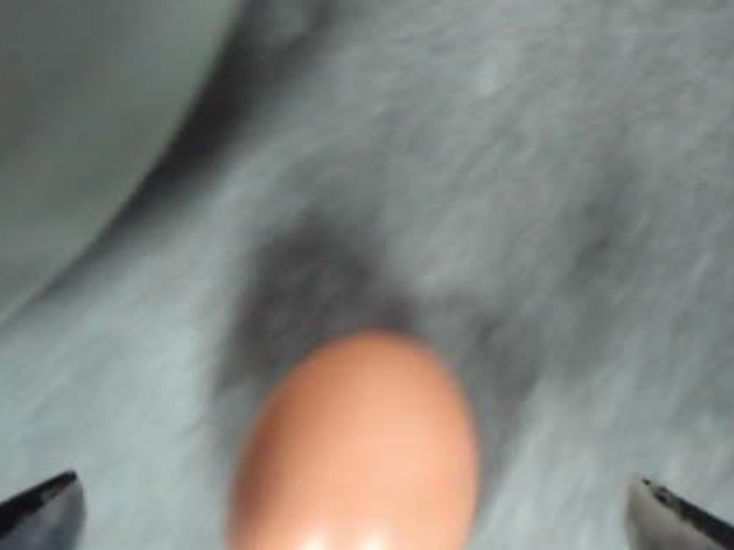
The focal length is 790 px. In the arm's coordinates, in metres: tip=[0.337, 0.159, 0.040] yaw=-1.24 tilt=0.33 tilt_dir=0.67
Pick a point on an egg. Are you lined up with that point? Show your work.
Egg: at (352, 503)
Spot straight below the gripper: (370, 495)
Offset right in the picture ≈ -0.002 m
Offset up in the picture ≈ 0.001 m
Picture right, in the arm's axes = (cos(yaw), sin(yaw)) = (cos(-1.24), sin(-1.24)) = (0.325, -0.946)
Picture up, in the arm's axes = (-sin(yaw), cos(yaw)) = (0.946, 0.325)
Move = offset right · picture right + offset up · picture up = -0.002 · (0.325, -0.946) + 0.001 · (0.946, 0.325) = (0.000, 0.002) m
Target = tip + move = (0.337, 0.159) + (0.000, 0.002) = (0.337, 0.161) m
Length of the move = √(0.000² + 0.002²) = 0.002 m
Lined up (within 0.02 m)? 0.002 < 0.02, so yes
